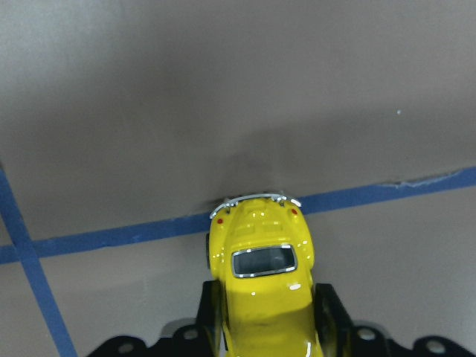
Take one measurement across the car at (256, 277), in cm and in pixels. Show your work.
Physical size ≈ 3.6 cm
Opposite edges: (220, 281), (310, 273)
Apparent size = √((310 - 220)² + (281 - 273)²) = 90 px
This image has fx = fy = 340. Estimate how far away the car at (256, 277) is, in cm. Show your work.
Distance from the camera = focal length × physical size / apparent size = 340 × 3.6 / 90 = 13.6 cm
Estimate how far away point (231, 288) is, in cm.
13.4
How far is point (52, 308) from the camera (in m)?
0.188
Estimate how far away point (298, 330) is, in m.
0.112
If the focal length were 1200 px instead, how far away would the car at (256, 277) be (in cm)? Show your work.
Distance from the camera = focal length × physical size / apparent size = 1200 × 3.6 / 90 = 48.0 cm
